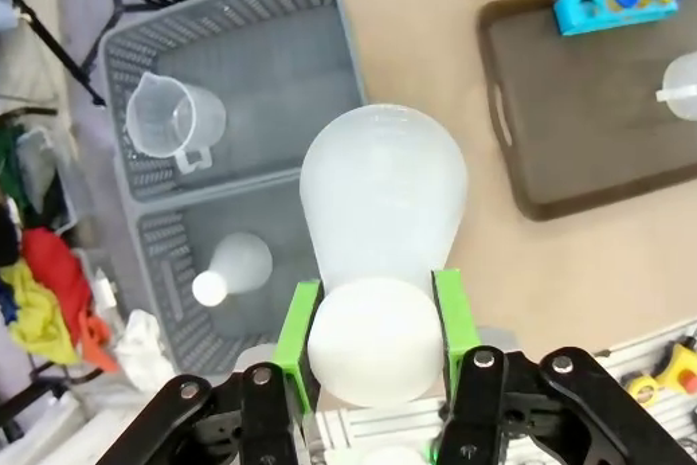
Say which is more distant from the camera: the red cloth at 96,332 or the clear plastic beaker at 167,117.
The red cloth.
